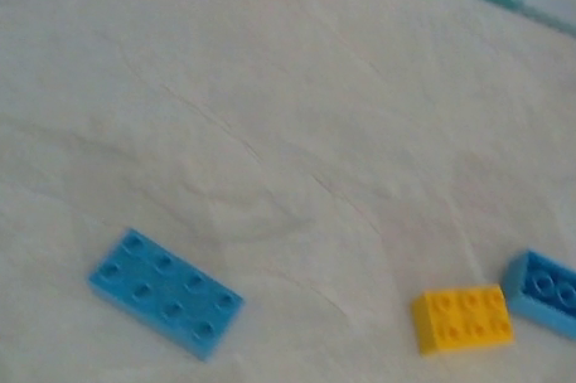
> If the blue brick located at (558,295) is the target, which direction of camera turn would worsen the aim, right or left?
Left.
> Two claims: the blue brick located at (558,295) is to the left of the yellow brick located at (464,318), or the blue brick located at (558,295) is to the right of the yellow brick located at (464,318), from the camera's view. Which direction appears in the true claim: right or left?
Right.
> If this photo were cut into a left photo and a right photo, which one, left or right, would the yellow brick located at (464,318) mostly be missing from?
Left.
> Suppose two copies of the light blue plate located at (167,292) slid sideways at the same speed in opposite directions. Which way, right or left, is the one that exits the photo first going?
Left.
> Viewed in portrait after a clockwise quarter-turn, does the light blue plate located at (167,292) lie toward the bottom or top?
Top.
